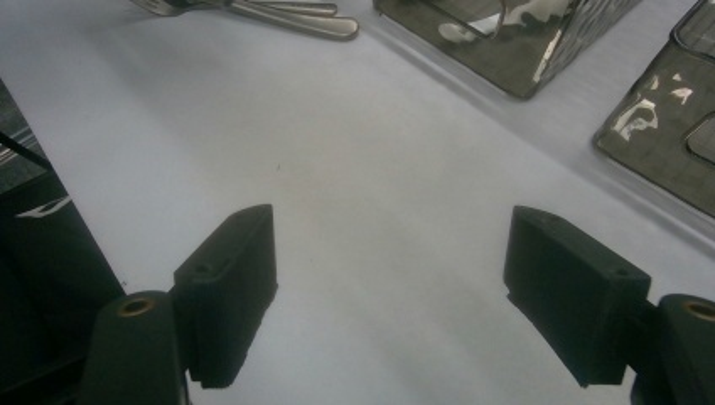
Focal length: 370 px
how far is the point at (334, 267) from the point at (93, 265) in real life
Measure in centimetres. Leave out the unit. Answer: 18.9
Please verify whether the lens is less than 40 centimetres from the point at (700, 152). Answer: yes
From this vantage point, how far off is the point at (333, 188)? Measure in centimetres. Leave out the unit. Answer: 22.5
